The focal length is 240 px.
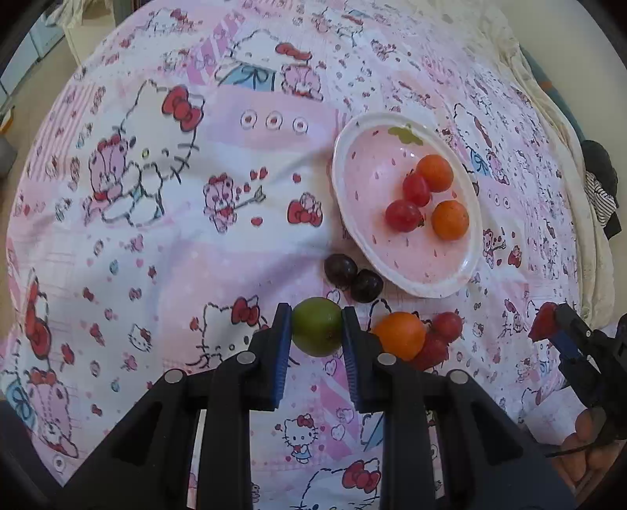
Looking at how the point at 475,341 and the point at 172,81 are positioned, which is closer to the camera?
the point at 172,81

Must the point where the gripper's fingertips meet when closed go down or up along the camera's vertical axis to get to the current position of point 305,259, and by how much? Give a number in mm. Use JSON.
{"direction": "up", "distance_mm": 29}

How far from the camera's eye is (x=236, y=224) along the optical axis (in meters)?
0.17

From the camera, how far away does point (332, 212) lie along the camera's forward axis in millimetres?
184

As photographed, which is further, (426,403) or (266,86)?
(266,86)

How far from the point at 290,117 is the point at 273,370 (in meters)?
0.19

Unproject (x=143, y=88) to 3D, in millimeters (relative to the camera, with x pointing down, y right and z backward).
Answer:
(-141, -147, -131)

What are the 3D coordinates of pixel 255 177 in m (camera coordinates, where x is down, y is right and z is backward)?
(-0.059, -0.047, -0.180)

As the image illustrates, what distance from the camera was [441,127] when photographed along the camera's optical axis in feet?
0.85

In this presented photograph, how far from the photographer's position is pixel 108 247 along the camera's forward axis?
0.364 feet

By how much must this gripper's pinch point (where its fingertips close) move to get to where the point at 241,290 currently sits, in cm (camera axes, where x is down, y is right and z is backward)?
(-1.0, -4.7, -1.8)

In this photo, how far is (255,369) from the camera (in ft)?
0.23

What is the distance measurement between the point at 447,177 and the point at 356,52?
21.8 cm

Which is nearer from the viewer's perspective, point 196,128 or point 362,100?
point 196,128

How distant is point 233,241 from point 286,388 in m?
0.11

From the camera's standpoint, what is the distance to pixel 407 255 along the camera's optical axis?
0.714 ft

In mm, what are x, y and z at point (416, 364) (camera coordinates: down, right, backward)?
(96, 86, -177)

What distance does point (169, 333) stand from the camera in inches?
5.08

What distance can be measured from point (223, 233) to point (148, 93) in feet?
0.48

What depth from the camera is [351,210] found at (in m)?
0.20

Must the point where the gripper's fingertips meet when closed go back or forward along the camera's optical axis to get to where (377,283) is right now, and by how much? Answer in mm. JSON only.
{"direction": "forward", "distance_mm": 47}

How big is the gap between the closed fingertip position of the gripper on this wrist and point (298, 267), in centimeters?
4.9

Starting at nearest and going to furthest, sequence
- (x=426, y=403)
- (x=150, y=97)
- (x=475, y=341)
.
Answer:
(x=426, y=403) → (x=150, y=97) → (x=475, y=341)

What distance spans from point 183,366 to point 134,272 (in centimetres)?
6.9

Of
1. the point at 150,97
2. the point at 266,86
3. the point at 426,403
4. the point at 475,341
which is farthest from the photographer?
the point at 475,341

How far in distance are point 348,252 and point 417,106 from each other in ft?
0.76

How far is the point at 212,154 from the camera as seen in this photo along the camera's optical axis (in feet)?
0.54
